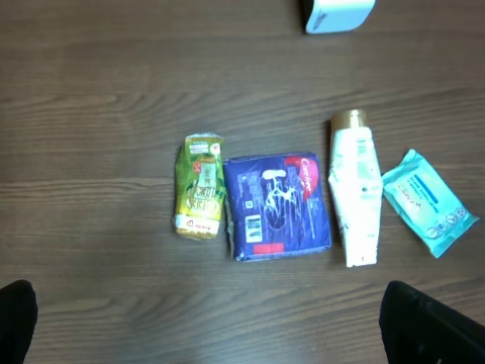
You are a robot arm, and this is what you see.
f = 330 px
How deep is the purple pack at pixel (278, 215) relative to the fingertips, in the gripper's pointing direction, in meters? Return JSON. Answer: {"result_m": 0.273}
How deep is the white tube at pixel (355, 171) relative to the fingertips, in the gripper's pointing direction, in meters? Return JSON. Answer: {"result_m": 0.333}
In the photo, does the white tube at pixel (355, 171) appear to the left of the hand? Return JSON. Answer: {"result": false}
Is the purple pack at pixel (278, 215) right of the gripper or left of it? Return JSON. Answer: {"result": "right"}
